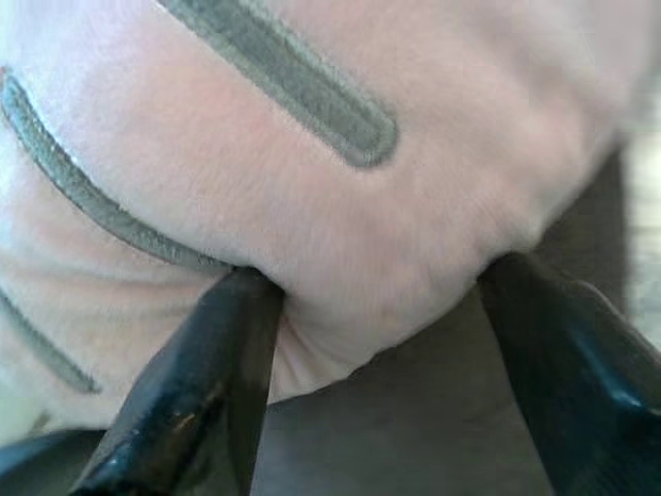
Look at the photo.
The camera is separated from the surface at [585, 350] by 6.3cm.
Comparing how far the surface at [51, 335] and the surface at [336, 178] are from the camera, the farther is the surface at [51, 335].
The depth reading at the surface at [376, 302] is 8.5cm.
